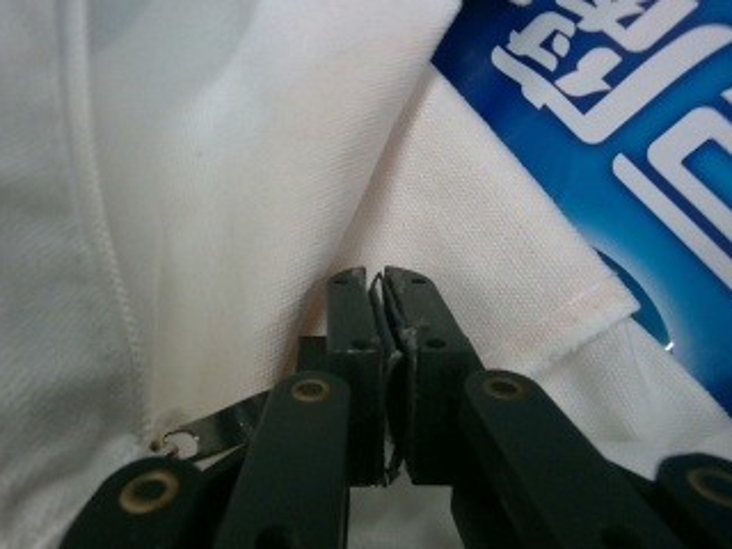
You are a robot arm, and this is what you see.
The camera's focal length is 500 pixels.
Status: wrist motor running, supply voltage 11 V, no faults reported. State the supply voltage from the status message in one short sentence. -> The supply voltage is 11 V.
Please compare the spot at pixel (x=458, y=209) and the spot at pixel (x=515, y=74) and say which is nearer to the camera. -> spot at pixel (x=458, y=209)
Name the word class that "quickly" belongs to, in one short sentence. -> "Quickly" is an adverb.
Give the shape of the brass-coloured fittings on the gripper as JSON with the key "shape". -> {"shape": "round"}
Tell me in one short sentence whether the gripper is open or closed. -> The gripper is closed.
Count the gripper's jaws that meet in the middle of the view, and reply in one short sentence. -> There are two jaws.
